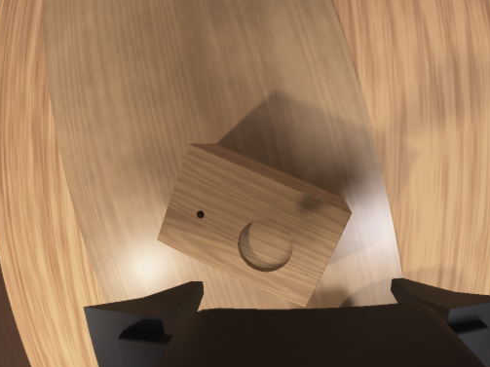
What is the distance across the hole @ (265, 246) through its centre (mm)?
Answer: Approximately 33 millimetres
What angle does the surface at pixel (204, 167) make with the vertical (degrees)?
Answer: Approximately 90 deg
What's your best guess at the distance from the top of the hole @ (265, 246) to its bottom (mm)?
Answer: Approximately 6 millimetres
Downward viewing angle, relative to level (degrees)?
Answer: Approximately 76 deg
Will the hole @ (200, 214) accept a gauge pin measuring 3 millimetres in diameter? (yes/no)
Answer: Yes
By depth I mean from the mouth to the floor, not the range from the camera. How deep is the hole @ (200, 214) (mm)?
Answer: Approximately 7 millimetres
